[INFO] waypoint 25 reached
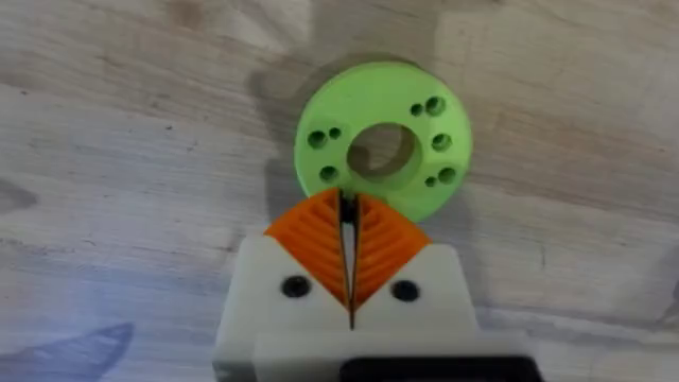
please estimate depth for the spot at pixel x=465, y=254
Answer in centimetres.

25.1 cm.

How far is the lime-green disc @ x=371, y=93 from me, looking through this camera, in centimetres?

19.2 cm.

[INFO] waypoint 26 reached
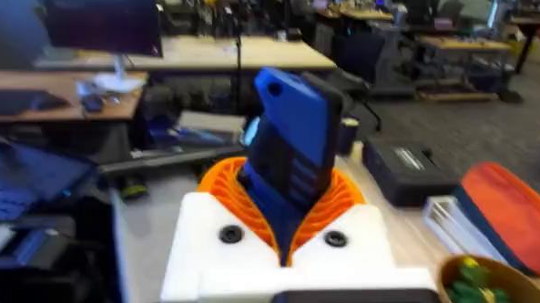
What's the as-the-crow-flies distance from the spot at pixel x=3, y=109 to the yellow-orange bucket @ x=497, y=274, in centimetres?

147.8 cm.

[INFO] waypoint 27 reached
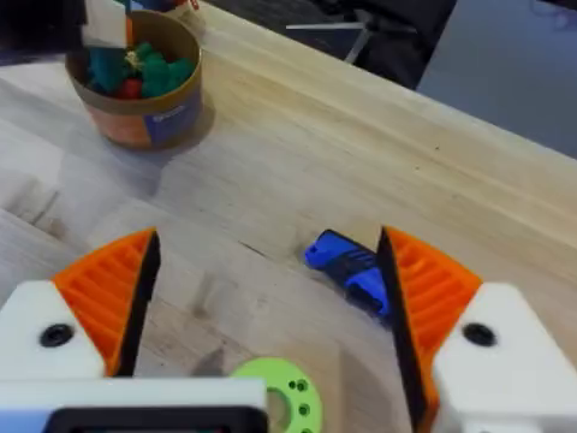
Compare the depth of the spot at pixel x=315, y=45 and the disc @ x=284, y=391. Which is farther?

The spot at pixel x=315, y=45.

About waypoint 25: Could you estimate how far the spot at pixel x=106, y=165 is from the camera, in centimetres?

20.4 cm.

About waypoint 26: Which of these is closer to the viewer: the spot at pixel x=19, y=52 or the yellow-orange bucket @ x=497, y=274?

The yellow-orange bucket @ x=497, y=274.

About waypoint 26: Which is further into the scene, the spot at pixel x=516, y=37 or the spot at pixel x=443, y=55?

The spot at pixel x=516, y=37.

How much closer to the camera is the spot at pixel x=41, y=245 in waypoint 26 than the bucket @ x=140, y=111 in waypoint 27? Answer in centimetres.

9.5 cm.

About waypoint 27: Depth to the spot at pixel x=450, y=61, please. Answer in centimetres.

144.6 cm.

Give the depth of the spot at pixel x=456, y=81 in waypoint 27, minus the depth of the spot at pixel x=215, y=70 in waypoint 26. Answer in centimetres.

-51.0 cm.

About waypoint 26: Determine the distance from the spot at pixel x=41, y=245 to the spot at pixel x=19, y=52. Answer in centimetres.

239.0 cm.

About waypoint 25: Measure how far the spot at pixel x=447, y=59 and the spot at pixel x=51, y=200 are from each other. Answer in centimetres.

22.3 cm.

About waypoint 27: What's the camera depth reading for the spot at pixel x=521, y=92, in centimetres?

144.8 cm.

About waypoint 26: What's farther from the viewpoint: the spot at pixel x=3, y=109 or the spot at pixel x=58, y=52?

The spot at pixel x=58, y=52.

